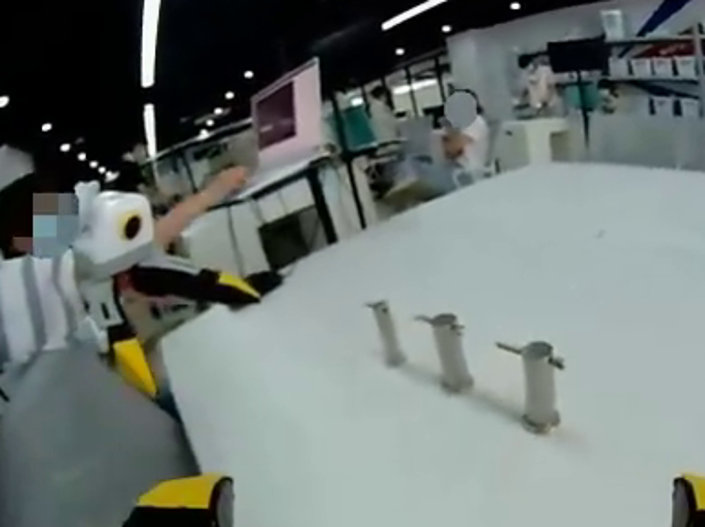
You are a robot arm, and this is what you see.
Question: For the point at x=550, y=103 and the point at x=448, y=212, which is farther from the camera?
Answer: the point at x=550, y=103

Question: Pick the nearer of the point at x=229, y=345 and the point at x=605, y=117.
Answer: the point at x=229, y=345

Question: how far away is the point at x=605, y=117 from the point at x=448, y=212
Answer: 27 inches

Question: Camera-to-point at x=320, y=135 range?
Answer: 34 inches

